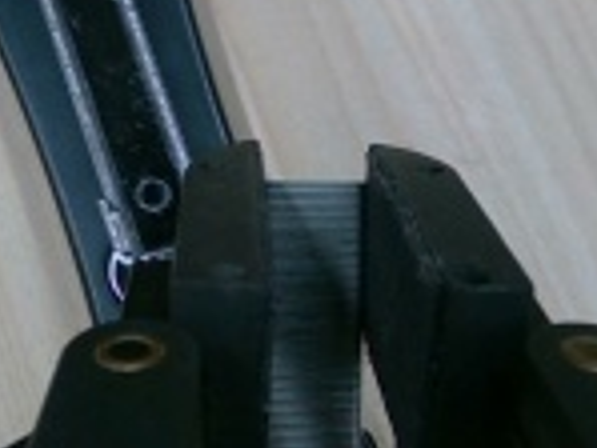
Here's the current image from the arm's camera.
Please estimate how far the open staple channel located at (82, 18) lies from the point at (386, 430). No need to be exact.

Approximately 11 cm.

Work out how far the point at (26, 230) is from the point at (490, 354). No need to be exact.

Approximately 14 cm.

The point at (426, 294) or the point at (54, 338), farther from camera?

The point at (54, 338).

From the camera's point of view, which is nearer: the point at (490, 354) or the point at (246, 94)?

The point at (490, 354).

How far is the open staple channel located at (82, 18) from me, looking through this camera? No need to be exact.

Approximately 18 cm.

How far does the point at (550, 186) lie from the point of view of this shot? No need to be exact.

Approximately 20 cm.

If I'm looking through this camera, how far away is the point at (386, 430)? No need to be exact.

Approximately 19 cm.

